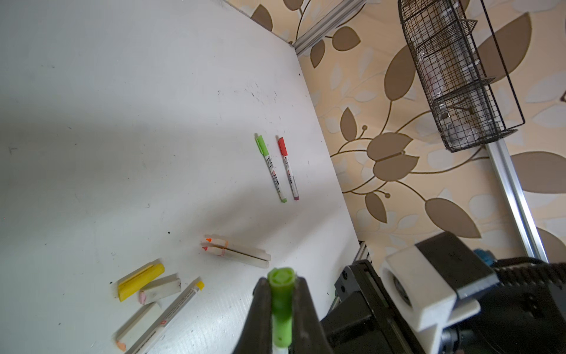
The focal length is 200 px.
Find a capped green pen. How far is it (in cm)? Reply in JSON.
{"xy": [271, 168], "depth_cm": 41.4}
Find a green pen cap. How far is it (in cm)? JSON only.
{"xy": [281, 294], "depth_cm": 8.6}
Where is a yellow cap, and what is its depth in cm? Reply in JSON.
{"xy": [139, 280], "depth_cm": 19.8}
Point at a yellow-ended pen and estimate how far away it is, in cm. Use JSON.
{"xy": [171, 316], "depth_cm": 21.2}
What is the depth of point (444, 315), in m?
0.106
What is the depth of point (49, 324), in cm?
15.5
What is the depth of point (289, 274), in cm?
9.0
